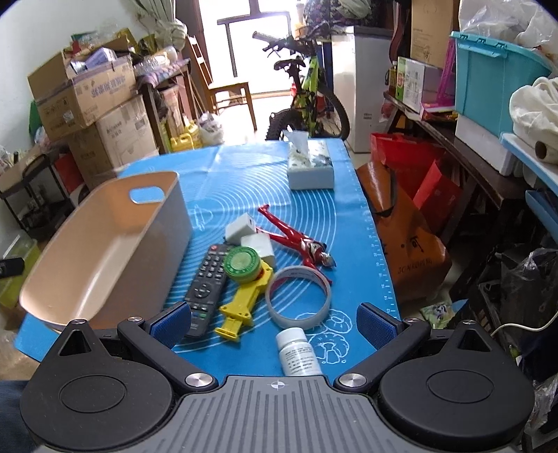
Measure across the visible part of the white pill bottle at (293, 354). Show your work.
Physical size ~ 3.6 cm
Edge pixels: (279, 360), (313, 348)
Apparent size = sqrt((313 - 279)**2 + (360 - 348)**2) = 36 px
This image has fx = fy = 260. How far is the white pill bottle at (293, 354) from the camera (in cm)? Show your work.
Distance = focal length * physical size / apparent size = 260 * 3.6 / 36 = 26.0 cm
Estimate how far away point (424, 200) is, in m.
0.802
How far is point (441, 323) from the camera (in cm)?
66.9
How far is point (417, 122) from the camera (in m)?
0.812
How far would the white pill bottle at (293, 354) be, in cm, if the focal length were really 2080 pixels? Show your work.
Distance = focal length * physical size / apparent size = 2080 * 3.6 / 36 = 208.0 cm
